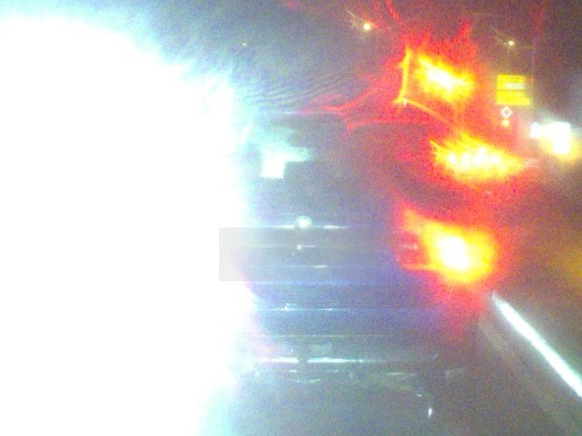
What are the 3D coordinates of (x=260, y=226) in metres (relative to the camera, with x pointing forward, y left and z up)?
(12.95, 0.14, -0.04)

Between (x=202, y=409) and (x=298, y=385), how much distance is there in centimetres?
49

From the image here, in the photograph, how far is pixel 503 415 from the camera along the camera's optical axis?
42.5ft

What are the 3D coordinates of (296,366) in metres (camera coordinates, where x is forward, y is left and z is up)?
(12.99, -0.02, -0.71)

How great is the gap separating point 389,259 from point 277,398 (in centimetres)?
85

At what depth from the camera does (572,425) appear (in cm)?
1509

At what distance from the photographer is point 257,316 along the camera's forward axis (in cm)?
1295

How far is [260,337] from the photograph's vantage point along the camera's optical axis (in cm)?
1298

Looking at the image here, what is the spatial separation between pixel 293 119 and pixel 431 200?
77 cm

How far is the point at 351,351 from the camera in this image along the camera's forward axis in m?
12.9

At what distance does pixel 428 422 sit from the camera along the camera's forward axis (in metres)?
12.9

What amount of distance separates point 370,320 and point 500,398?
2.41 ft

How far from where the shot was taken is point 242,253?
42.8 feet

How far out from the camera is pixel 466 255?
13.0m

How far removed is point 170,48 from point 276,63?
52 centimetres

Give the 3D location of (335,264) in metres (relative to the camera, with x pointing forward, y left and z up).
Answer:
(13.00, -0.22, -0.22)

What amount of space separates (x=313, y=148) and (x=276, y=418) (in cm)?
130

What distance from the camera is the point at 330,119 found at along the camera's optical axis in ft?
43.3
